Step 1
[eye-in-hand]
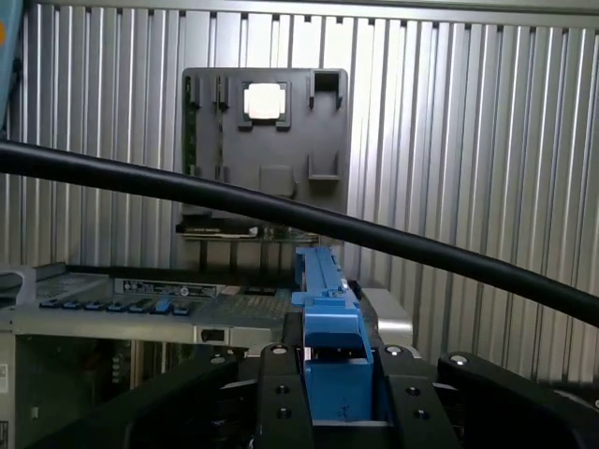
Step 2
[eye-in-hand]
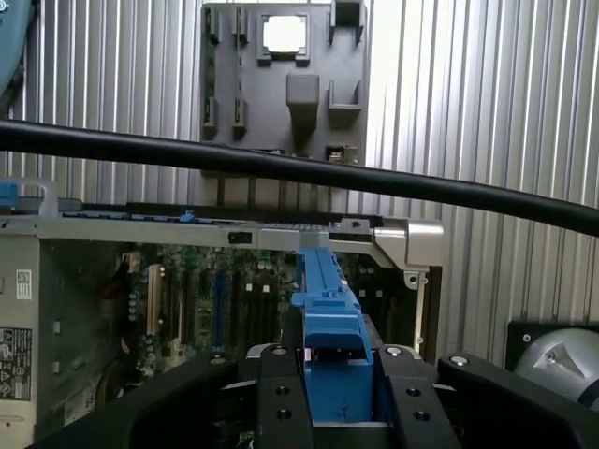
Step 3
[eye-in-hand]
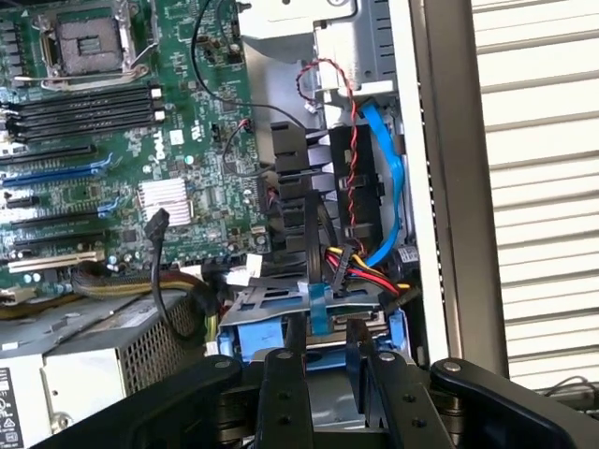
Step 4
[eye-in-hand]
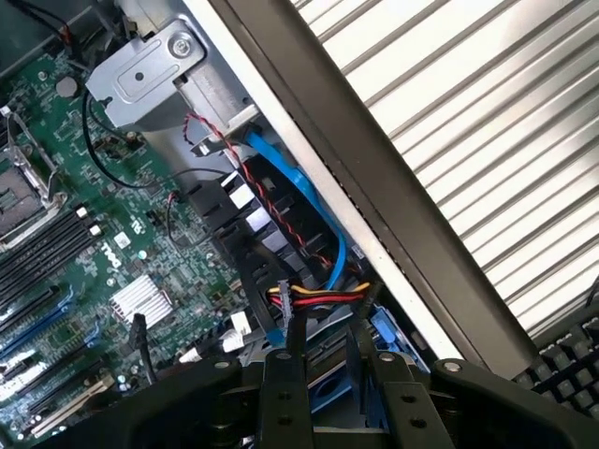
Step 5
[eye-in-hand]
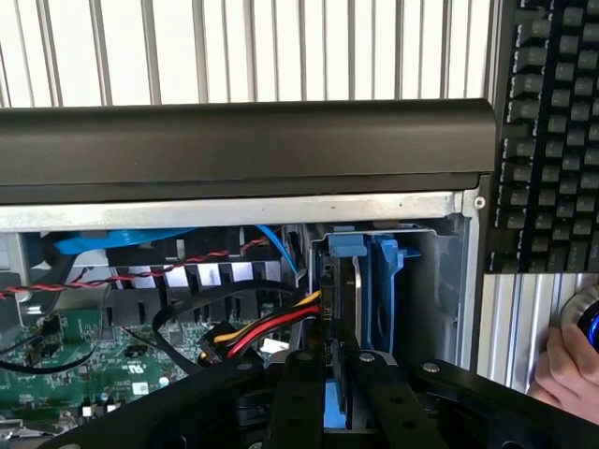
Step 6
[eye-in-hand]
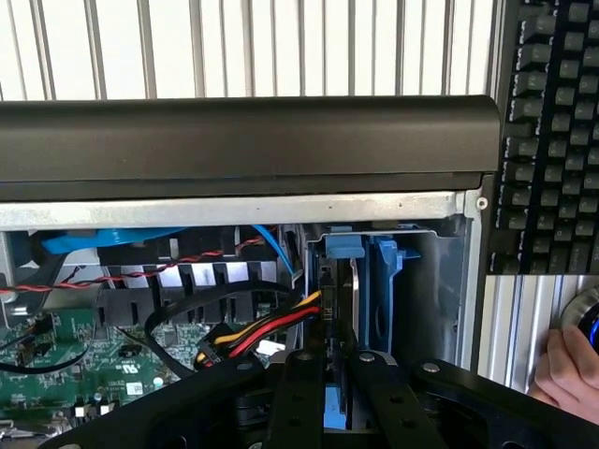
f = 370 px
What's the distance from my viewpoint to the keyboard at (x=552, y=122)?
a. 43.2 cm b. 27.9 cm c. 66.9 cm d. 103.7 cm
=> b
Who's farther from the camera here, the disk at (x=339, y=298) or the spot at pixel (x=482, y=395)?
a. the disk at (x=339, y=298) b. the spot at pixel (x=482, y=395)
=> a
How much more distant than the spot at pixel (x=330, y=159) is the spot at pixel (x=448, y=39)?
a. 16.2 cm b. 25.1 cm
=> a
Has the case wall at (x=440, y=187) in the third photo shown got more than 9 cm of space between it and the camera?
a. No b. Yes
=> b
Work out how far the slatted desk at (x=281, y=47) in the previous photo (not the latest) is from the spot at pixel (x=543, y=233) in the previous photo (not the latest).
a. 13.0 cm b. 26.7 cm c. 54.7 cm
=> b
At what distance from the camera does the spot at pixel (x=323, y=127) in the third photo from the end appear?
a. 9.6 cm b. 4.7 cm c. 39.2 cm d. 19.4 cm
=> d
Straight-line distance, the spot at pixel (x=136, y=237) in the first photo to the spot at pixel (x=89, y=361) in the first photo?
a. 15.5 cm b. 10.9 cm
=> a
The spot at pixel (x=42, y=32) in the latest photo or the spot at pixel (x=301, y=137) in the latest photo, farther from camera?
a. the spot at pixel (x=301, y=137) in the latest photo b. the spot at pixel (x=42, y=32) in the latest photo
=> b
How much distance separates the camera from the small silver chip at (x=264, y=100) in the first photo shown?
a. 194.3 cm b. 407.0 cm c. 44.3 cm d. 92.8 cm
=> c
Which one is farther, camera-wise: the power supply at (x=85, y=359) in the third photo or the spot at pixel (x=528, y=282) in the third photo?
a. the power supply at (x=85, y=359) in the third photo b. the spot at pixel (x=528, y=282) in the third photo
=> b
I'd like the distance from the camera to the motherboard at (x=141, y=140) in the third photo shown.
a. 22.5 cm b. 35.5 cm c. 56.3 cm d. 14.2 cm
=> b
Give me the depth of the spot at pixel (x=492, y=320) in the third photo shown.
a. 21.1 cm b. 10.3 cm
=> a
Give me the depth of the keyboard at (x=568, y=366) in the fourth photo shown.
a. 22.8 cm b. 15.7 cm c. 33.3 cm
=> c
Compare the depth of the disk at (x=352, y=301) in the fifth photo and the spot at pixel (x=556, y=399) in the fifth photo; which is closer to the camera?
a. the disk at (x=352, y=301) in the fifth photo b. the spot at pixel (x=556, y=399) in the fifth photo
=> a
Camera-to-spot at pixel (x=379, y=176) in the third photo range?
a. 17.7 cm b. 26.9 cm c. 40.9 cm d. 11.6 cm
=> b
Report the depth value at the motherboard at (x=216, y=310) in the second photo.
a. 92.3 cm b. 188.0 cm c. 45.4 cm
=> c
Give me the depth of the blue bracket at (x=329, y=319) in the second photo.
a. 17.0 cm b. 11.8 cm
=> b
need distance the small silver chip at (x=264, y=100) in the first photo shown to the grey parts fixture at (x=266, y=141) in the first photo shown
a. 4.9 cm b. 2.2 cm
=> a
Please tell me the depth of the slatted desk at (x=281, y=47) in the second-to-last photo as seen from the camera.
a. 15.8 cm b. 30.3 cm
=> b
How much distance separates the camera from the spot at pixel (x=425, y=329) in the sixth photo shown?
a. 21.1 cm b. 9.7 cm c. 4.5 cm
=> a
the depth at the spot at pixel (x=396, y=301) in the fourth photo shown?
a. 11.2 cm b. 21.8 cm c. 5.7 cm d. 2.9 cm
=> b
